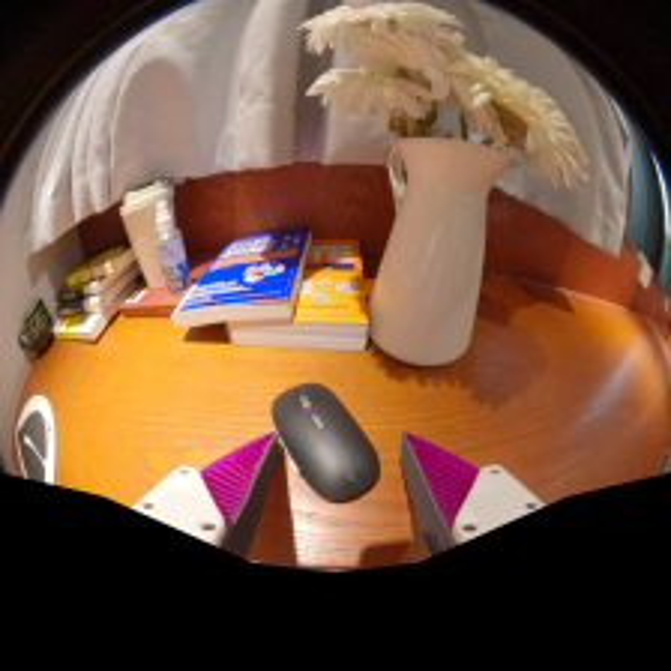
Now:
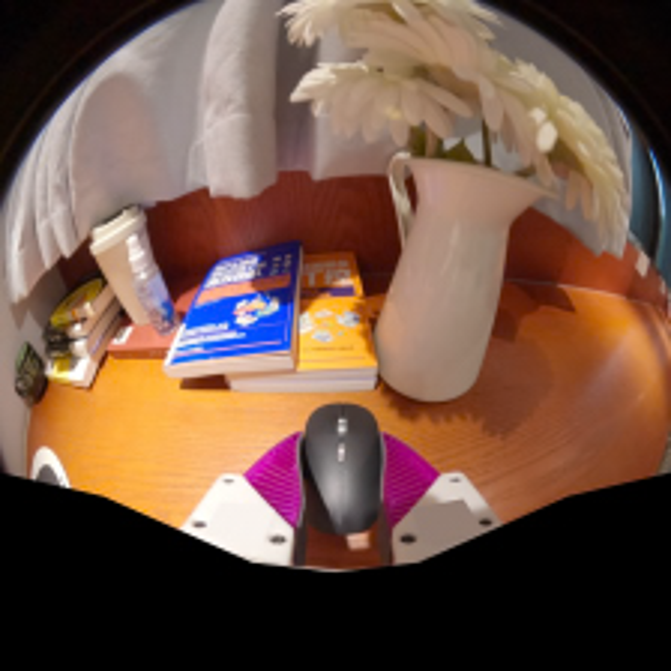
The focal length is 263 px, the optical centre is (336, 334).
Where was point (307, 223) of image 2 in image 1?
[317, 210]
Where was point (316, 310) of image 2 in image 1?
[317, 278]
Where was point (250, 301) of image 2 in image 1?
[258, 266]
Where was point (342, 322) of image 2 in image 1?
[340, 288]
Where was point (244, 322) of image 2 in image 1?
[251, 280]
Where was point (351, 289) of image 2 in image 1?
[352, 265]
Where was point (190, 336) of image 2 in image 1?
[200, 291]
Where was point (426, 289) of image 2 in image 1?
[412, 247]
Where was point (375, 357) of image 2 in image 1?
[367, 318]
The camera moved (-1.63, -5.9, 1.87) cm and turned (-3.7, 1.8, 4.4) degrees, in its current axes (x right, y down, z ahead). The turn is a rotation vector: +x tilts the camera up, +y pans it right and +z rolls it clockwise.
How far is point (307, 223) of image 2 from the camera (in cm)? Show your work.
In image 1: (317, 210)
Lens distortion: too large to triangulate
Depth: about 35.1 cm
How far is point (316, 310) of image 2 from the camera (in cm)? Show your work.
In image 1: (317, 278)
Lens distortion: small
Without the rotation = (317, 278) rotated by (3.7, -1.8, -4.4) degrees = (303, 262)
Disparity in y = 262 - 310 = -48 px
Pixels from centre = 262 - 334 = -72 px
Depth = (focal length * move down - pixels from centre * move ahead) / disparity = (263 * (-5.9) - (-72) * 1.87) / (-48) = (-1551.7 - (-134.64)) / (-48) = -1417.06 / (-48) = 29.5 cm
